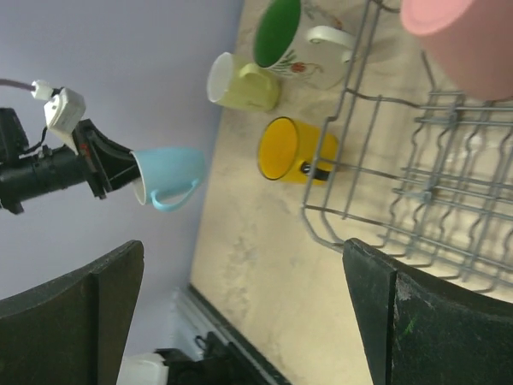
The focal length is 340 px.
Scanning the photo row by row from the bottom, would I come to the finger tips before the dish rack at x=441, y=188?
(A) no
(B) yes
(B) yes

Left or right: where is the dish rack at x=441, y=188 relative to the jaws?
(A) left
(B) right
(B) right

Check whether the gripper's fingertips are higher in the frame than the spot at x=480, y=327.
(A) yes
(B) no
(A) yes

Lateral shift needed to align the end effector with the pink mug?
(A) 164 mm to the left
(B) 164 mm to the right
(B) 164 mm to the right

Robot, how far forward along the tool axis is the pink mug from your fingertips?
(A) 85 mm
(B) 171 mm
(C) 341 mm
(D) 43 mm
(B) 171 mm

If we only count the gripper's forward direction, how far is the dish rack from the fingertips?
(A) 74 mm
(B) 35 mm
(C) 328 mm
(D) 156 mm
(D) 156 mm

